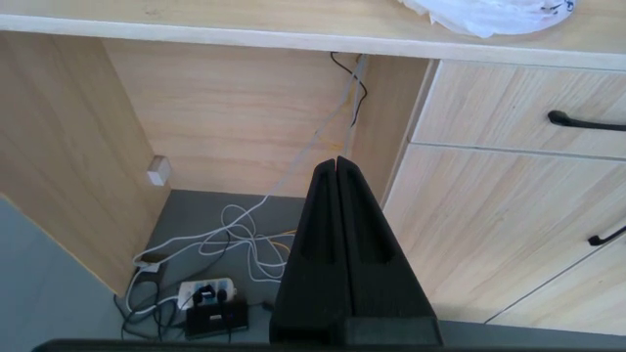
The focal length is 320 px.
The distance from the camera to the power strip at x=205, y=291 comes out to one hundred three centimetres.
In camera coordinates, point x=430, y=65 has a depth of thirty-seven centimetres.
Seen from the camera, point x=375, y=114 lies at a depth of sixty-nine centimetres.
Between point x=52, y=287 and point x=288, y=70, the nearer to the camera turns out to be point x=288, y=70.
